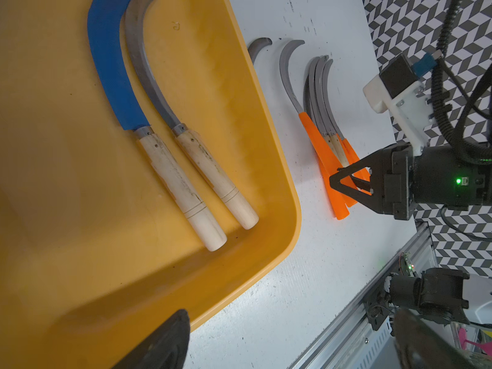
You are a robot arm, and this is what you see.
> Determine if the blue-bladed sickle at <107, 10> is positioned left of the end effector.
Yes.
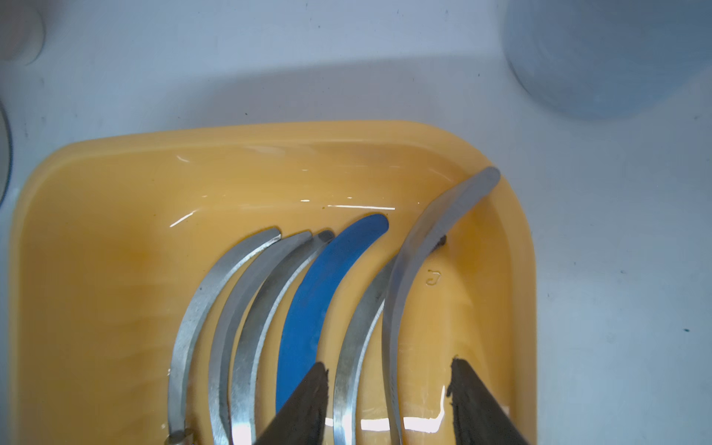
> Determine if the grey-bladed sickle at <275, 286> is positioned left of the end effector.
Yes.
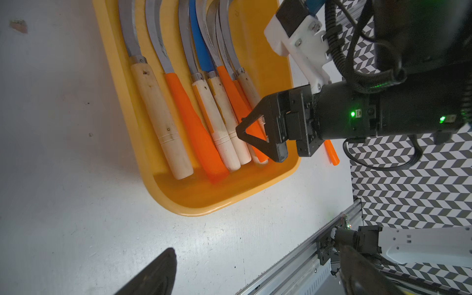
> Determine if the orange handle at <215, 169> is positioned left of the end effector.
Yes.
